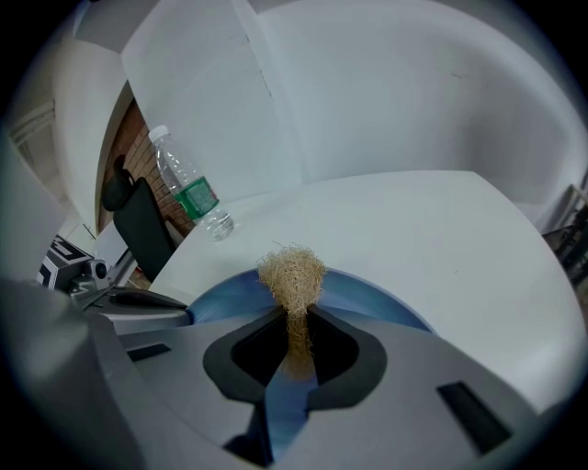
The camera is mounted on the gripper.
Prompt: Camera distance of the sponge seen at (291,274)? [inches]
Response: About 3.8 inches.

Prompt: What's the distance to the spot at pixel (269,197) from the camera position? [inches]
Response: About 12.9 inches.

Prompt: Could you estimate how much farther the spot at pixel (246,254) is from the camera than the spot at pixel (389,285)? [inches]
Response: About 3.7 inches.

